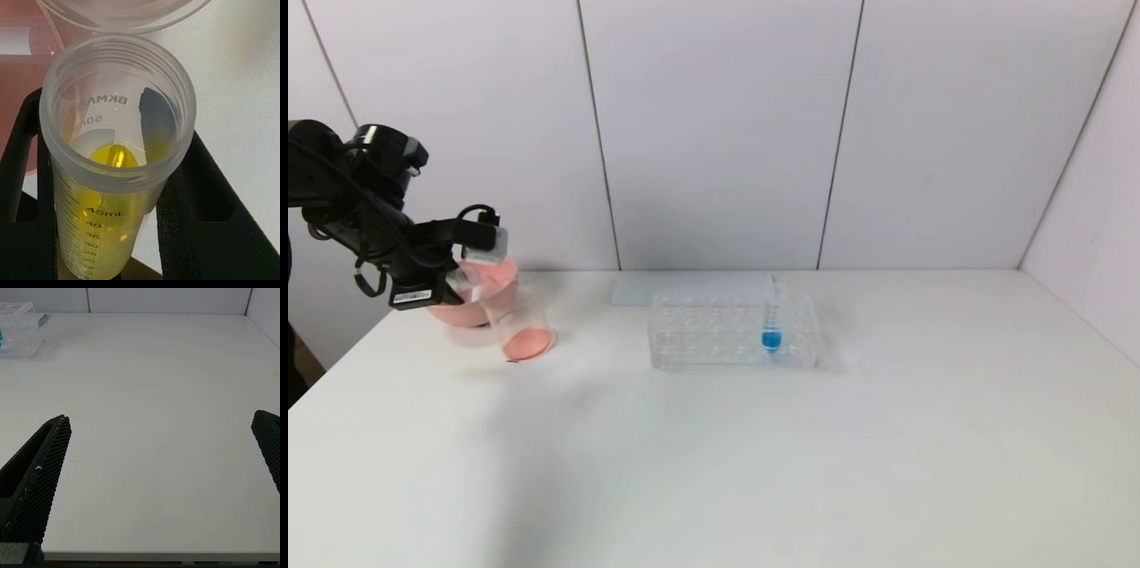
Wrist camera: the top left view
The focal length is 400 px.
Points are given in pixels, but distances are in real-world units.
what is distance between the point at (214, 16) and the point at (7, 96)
That's roughly 5.9 inches.
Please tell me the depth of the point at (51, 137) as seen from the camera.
The point at (51, 137) sits about 3.5 inches away.
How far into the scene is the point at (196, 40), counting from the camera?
About 9.1 inches from the camera.
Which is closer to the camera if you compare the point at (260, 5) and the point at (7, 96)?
The point at (260, 5), I think.
